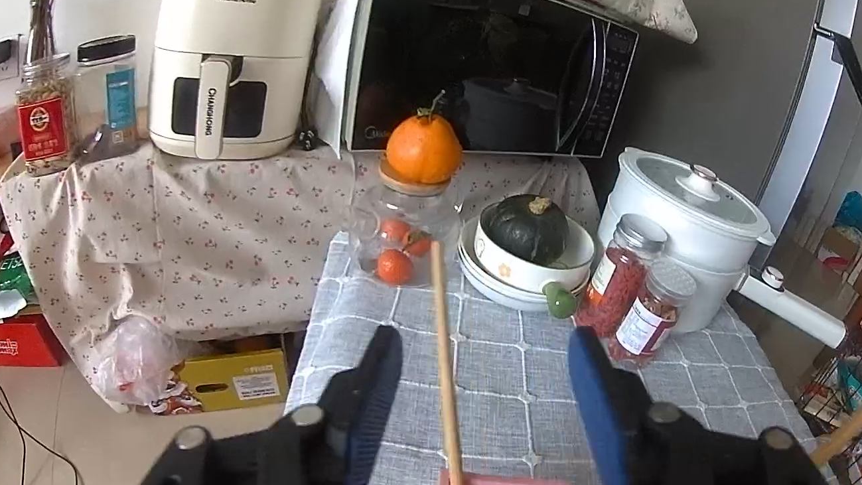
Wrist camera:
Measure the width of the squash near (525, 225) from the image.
Roughly 3.9 inches

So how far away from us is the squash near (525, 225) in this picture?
Roughly 18.1 inches

